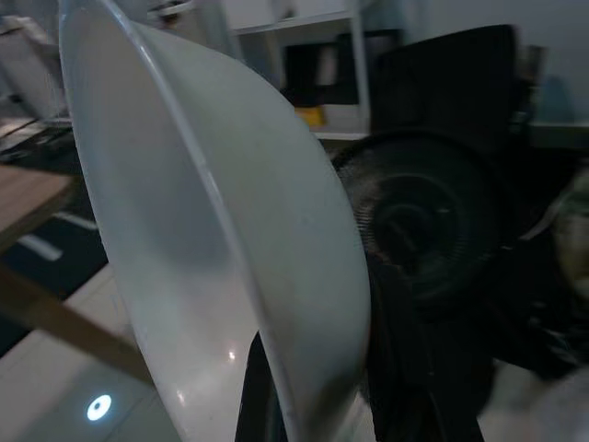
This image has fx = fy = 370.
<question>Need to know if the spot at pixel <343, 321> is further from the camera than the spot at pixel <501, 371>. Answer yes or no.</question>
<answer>No.</answer>
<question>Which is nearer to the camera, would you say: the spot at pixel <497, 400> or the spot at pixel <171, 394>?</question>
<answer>The spot at pixel <171, 394>.</answer>
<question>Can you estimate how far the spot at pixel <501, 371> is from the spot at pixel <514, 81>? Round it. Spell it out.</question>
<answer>Seventy-one centimetres.</answer>
